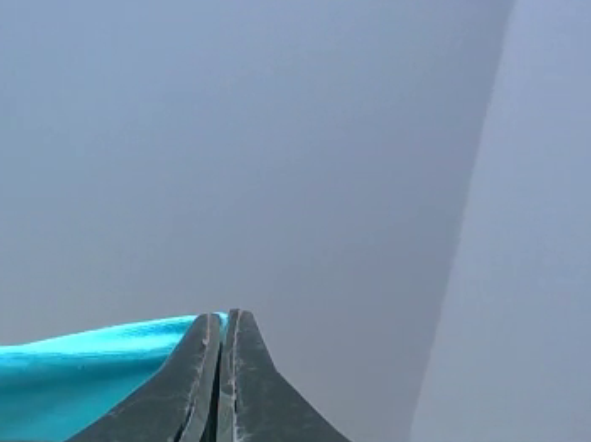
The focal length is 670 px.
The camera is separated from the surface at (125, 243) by 28 in.
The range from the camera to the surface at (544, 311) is 24 in.
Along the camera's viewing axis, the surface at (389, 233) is 29 in out.
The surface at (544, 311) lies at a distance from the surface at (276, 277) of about 11 in.
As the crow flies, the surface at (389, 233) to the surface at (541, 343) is 8 in.
